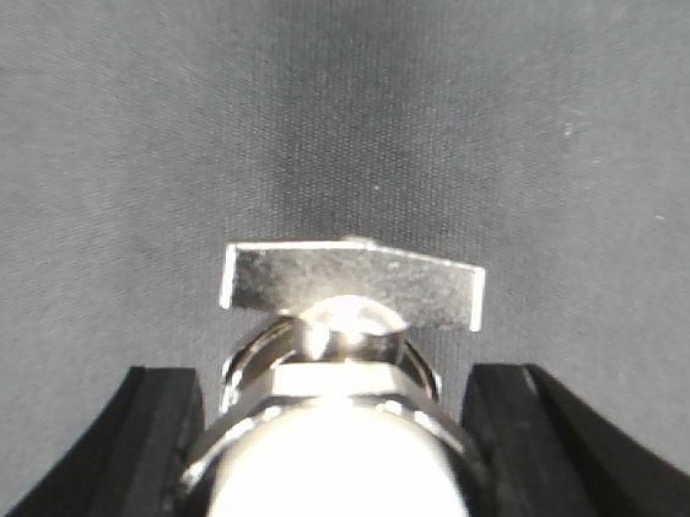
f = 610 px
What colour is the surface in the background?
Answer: Dark grey
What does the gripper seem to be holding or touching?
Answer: A shiny metal fitting
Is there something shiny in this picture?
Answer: Yes, there is a shiny metal object near the middle.
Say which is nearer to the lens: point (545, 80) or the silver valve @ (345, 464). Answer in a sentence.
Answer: In this photo, of point (545, 80) and the silver valve @ (345, 464), the one closer to the camera is the silver valve @ (345, 464).
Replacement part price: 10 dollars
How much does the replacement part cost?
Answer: 10 dollars
